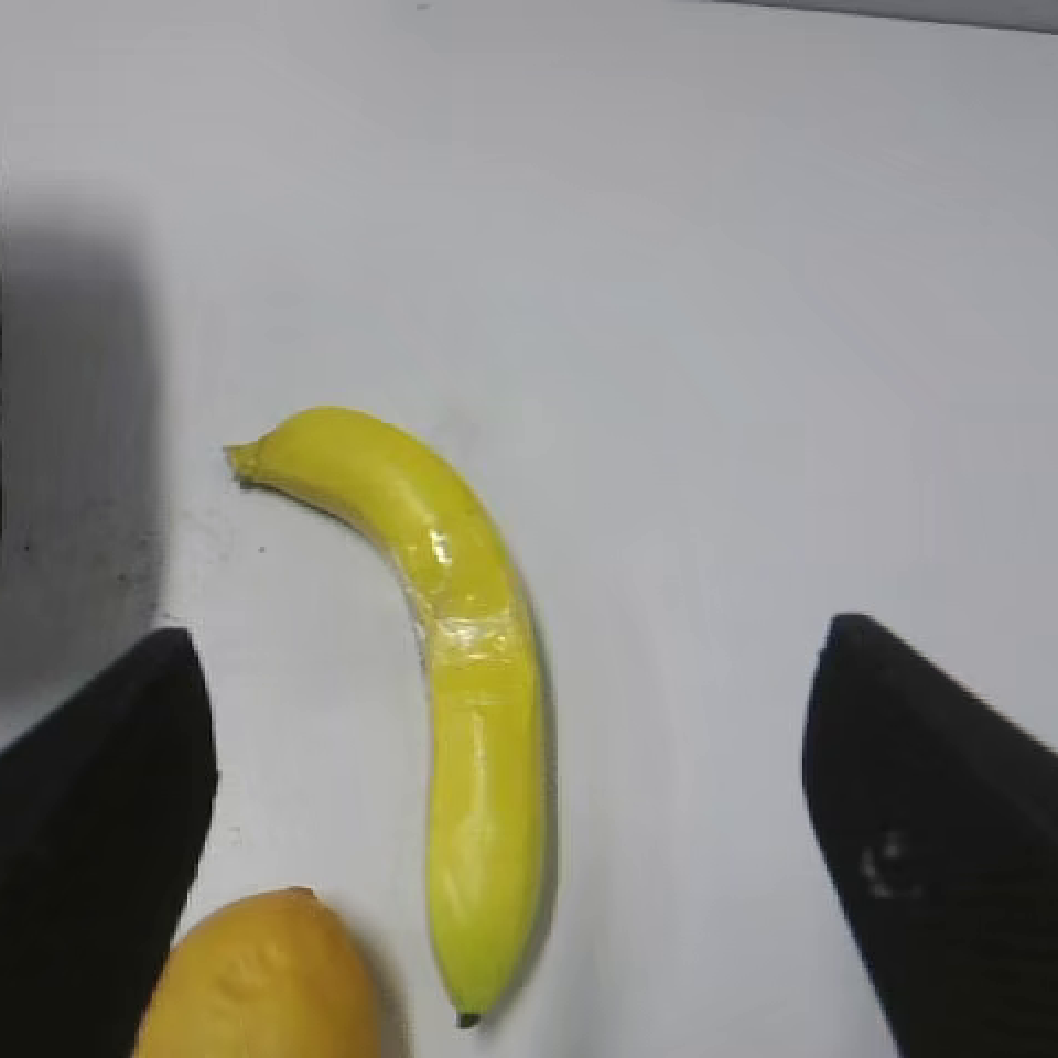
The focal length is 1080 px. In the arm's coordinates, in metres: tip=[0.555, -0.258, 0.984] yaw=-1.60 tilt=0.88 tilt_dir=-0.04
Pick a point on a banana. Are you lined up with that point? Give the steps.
Banana: pixel (470, 706)
Where the gripper would land if it went straight down: (492, 888)
Gap right in the image: about -0.006 m
Gap up in the image: about 0.047 m
Image right, in the arm's axes = (cos(yaw), sin(yaw)) = (cos(-1.60), sin(-1.60)) = (-0.029, -1.000)
Image up, in the arm's axes = (-sin(yaw), cos(yaw)) = (1.000, -0.029)
Move = gap right * image right + gap up * image up = -0.006 * (-0.029, -1.000) + 0.047 * (1.000, -0.029) = (0.047, 0.005) m
New position = tip + move = (0.555, -0.258) + (0.047, 0.005) = (0.602, -0.253) m
Length of the move = sqrt(0.047^2 + 0.005^2) = 0.047 m
Lined up (within 0.02 m)? 0.047 >= 0.02, so no
